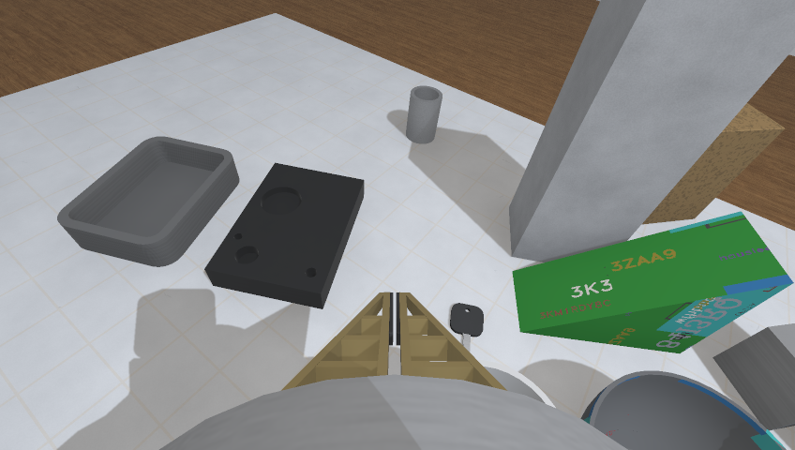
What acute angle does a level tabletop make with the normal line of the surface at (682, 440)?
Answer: Roughly 35 deg
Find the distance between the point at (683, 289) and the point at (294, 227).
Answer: Roughly 0.289 metres
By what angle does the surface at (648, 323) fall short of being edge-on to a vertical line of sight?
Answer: Roughly 0 deg
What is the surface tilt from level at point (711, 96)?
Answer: Roughly 90 deg
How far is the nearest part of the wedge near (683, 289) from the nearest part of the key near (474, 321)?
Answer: Roughly 0.029 metres
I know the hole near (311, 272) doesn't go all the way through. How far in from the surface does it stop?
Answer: Roughly 0.010 metres
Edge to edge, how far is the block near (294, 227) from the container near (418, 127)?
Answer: Roughly 0.114 metres
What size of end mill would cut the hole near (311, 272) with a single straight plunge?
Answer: Roughly 0.009 metres
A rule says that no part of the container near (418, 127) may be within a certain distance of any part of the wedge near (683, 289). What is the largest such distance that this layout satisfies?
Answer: Roughly 0.195 metres
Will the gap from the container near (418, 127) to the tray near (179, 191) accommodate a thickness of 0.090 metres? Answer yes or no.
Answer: Yes
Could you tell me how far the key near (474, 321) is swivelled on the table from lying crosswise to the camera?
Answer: Roughly 80 deg
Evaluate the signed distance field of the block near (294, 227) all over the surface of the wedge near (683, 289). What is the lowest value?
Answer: Roughly 0.151 metres
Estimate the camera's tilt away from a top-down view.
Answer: Roughly 42 deg
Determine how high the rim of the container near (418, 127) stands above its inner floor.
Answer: Roughly 0.052 metres
